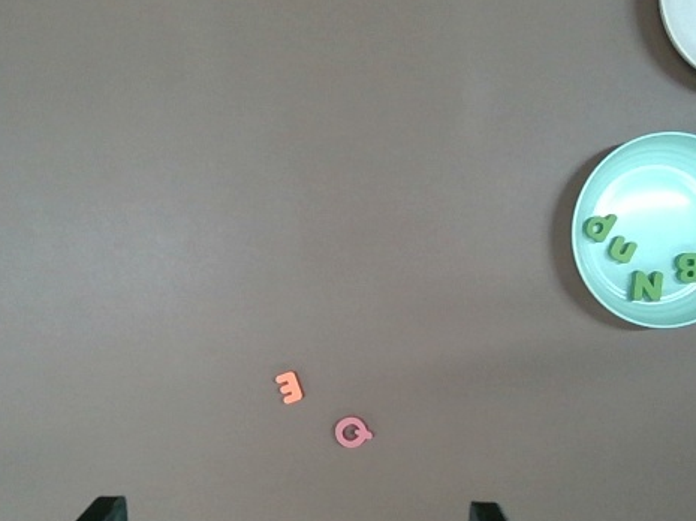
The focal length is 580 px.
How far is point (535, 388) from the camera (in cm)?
62.2
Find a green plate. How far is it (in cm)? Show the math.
Position in the image: (668, 214)
Endpoints: (667, 132), (667, 327)
Size in the image = 327 - 132 = 195 px
True size ≈ 19.8 cm
Depth = focal length · true size / size in the image = 580 · 19.8 / 195 = 58.9 cm
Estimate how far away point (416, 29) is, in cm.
59.0
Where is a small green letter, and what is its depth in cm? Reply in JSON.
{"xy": [597, 228], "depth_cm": 60.0}
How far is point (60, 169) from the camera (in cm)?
59.3
